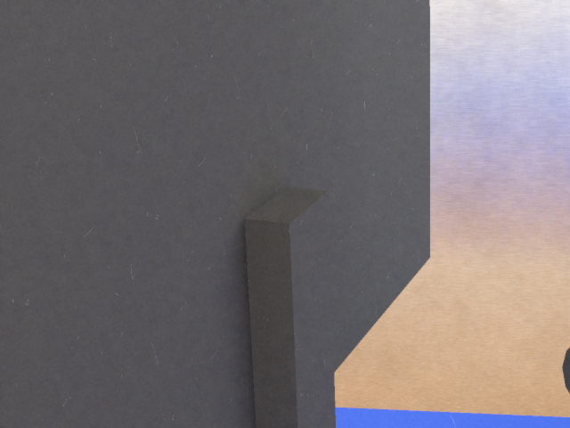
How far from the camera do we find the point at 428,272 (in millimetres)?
1332

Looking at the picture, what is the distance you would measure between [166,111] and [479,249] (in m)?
0.83

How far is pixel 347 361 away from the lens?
1384mm

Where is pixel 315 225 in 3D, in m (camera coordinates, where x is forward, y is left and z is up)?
(0.643, -0.016, -0.006)

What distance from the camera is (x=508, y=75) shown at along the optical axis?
49.05 inches

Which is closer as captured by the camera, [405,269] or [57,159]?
[57,159]

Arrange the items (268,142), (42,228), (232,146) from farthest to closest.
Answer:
(268,142) > (232,146) > (42,228)

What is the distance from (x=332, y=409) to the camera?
27.36 inches

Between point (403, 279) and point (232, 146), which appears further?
point (403, 279)

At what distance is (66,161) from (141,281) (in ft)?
0.27

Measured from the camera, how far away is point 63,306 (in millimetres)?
472

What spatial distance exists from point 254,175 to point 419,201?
30.8cm

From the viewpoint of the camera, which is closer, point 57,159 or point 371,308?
point 57,159

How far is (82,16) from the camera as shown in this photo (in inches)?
18.31

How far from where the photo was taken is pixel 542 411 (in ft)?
4.47

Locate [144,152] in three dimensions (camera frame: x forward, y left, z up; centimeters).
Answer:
(52.0, 6.0, 2.6)

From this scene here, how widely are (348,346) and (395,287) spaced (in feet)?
0.33

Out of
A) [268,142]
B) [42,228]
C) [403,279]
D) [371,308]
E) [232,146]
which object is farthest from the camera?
[403,279]

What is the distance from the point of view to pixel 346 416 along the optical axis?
99.3 cm

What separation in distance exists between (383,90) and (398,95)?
34 millimetres

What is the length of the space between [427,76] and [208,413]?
1.272ft

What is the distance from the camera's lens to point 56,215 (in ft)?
1.51

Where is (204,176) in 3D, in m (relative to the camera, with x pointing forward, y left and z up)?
(0.575, 0.038, 0.018)
